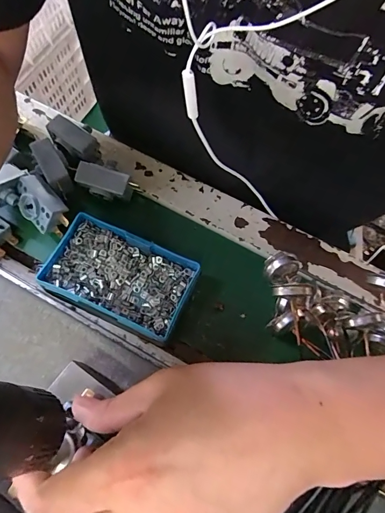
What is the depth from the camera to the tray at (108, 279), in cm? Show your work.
Edge pixels: (56, 246), (184, 305)
Physical span across the line of sight: about 12.0 cm
Span in pixels = sqrt((184 - 56)^2 + (305 - 246)^2) = 141 px
Focal length: about 370 px
Depth = focal length * physical span / span in pixels = 370 * 12.0 / 141 = 31.5 cm
